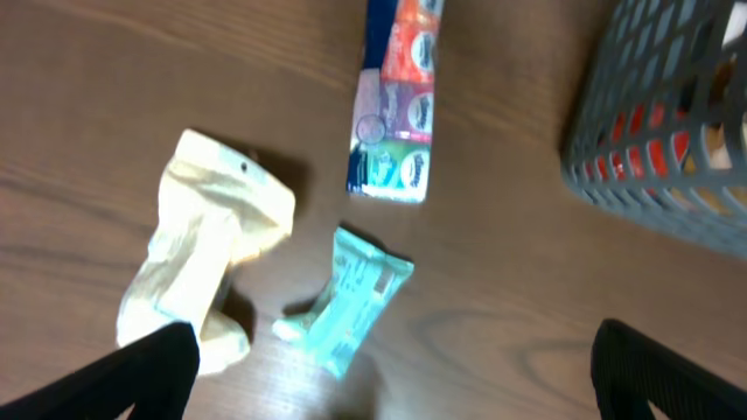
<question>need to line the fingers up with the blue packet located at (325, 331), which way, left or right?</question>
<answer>Left</answer>
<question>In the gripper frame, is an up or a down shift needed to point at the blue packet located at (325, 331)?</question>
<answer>Down</answer>
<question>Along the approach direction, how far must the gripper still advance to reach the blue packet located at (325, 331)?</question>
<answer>About 19.7 cm</answer>
